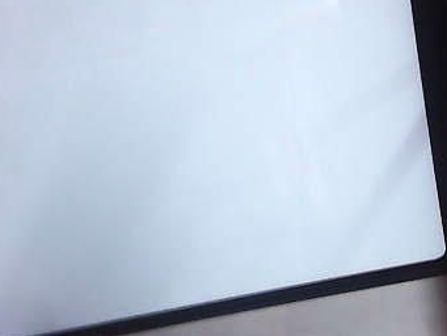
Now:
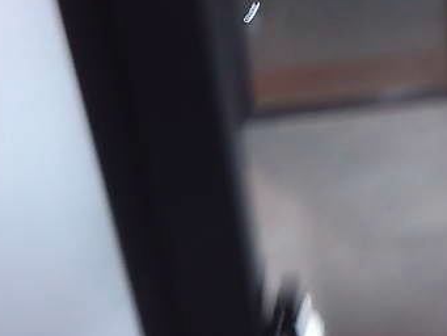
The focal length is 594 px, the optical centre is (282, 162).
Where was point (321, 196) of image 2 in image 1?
hidden
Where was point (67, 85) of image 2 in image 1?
out of view
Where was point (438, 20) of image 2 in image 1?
out of view
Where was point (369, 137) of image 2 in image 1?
hidden
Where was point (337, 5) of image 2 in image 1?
out of view
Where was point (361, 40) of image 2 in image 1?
out of view
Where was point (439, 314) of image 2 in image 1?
out of view
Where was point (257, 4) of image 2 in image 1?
out of view
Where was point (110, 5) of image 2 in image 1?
out of view
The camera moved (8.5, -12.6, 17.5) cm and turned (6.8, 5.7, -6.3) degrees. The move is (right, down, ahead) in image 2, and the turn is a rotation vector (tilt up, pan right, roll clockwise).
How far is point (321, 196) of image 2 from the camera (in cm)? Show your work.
Match in image 1: hidden, so can't triangulate
Estimated depth ≈ 214.1 cm
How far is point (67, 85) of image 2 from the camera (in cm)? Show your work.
Match in image 1: out of view, so can't triangulate
Estimated depth ≈ 14.9 cm
